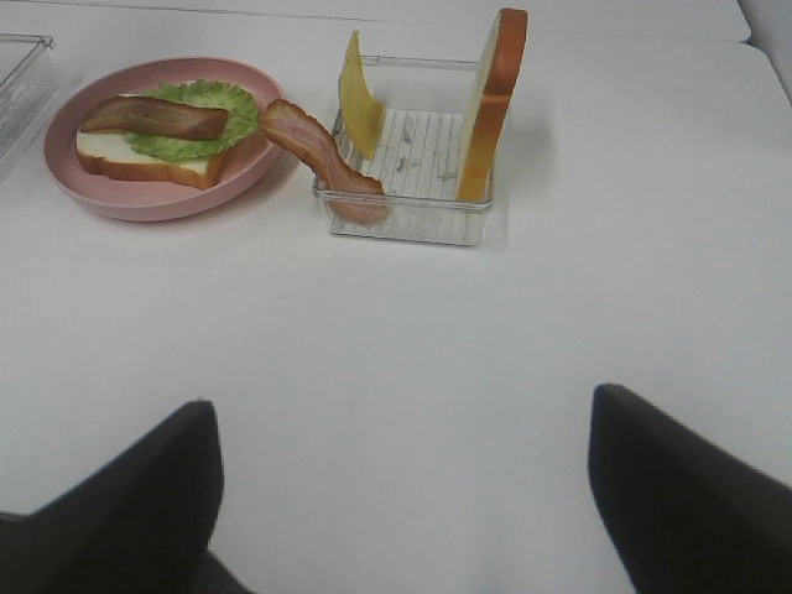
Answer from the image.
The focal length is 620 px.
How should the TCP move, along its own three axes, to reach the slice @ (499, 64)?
7.8 cm to the right, 5.5 cm up, 34.6 cm forward
